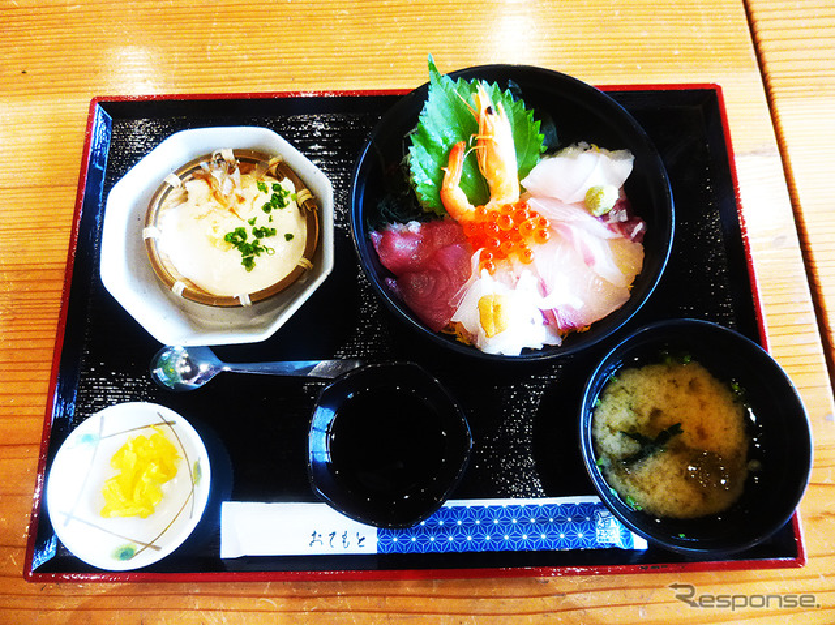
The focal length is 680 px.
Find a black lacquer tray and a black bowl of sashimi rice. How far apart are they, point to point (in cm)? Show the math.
Black lacquer tray: pixel (369, 330), depth: about 36.9 cm
Black bowl of sashimi rice: pixel (510, 212), depth: about 33.3 cm
Offset across the image: about 9.2 cm
Depth offset = 36.9 - 33.3 = 3.6 cm
Total distance = sqrt(offset across the image^2 + depth offset^2) = sqrt(9.2^2 + 3.6^2) = 9.9 cm
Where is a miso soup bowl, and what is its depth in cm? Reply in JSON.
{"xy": [762, 427], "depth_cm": 33.6}
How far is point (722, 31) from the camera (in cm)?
41.5
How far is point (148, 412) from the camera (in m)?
0.347
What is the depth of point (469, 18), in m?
0.422
